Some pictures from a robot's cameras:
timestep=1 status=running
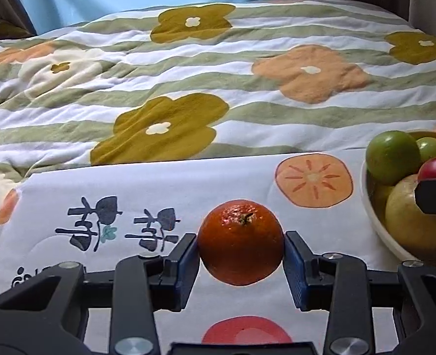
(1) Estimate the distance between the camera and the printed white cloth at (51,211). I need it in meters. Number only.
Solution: 0.367
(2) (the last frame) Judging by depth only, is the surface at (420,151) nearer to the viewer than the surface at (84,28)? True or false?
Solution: true
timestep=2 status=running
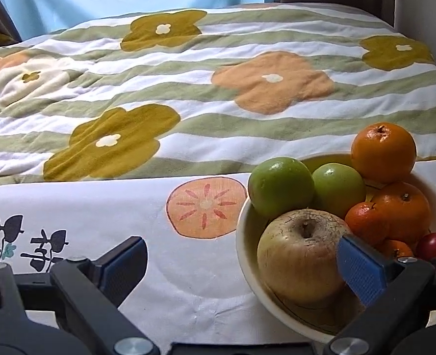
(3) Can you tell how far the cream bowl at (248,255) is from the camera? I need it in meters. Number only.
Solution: 0.276
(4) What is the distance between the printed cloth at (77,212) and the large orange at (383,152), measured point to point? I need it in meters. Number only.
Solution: 0.305
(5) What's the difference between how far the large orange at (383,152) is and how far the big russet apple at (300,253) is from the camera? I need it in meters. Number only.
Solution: 0.051
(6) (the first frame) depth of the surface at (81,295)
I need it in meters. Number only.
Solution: 0.094
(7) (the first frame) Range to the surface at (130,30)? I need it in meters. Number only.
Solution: 1.118
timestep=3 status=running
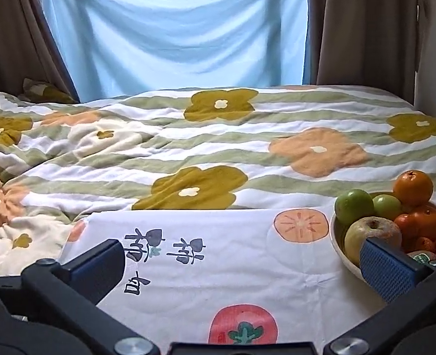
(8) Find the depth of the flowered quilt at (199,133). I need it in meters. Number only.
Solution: 1.204
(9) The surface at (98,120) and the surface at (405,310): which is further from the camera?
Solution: surface at (98,120)
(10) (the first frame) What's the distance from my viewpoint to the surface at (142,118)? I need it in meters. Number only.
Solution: 0.777
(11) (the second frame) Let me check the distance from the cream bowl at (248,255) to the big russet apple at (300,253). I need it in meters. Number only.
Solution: 0.051
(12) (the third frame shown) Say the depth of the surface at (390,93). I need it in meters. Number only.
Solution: 1.415
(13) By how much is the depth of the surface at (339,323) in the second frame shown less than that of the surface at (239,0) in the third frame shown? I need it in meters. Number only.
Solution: 1.306
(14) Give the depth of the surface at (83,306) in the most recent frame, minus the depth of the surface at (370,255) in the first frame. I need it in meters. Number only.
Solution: -0.221
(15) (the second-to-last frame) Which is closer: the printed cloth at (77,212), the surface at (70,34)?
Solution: printed cloth at (77,212)
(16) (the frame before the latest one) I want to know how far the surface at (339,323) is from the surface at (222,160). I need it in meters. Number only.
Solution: 0.447
